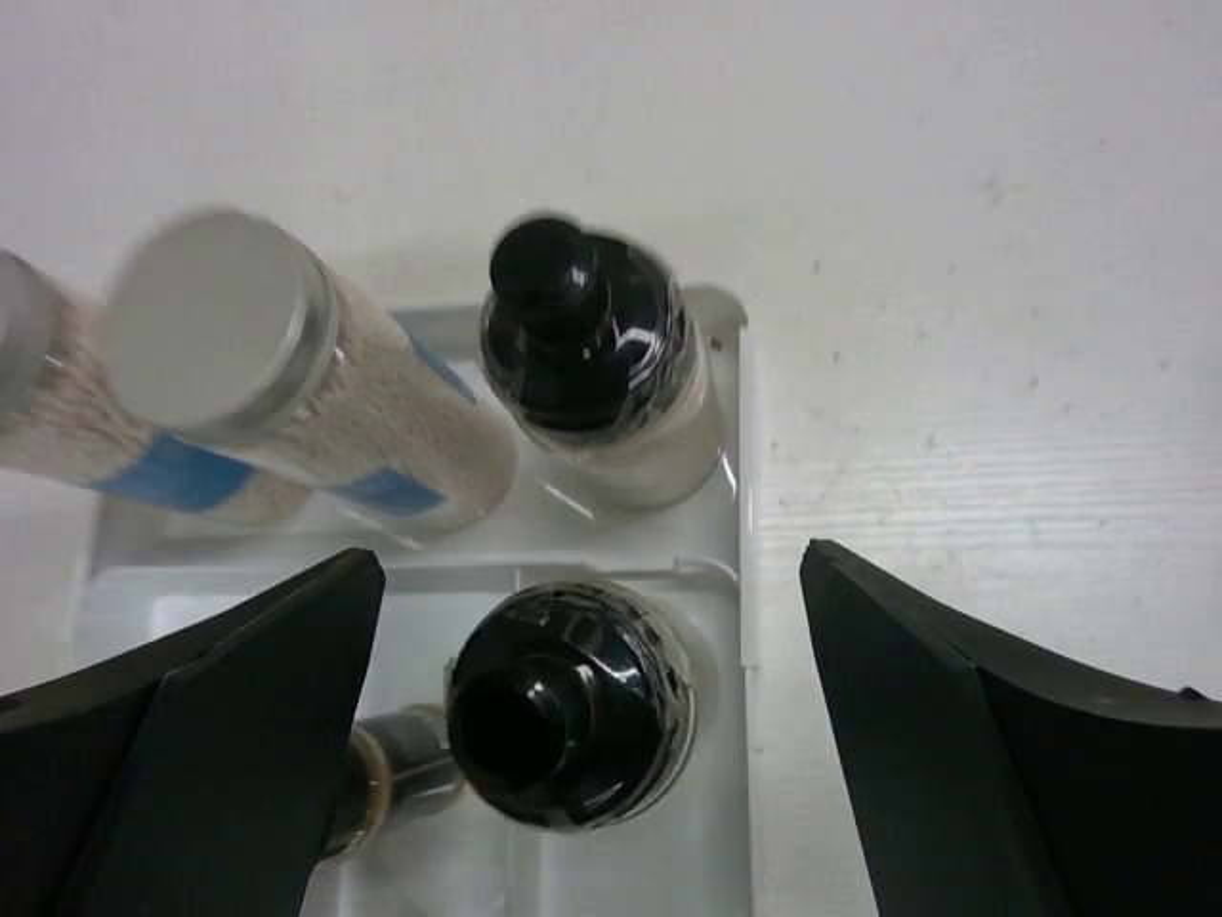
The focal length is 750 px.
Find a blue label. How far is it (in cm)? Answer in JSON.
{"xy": [176, 476], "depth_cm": 26.4}
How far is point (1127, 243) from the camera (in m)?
0.287
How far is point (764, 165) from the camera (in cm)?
32.7
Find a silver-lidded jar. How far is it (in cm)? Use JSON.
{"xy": [243, 348], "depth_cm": 17.3}
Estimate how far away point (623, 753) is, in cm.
16.7
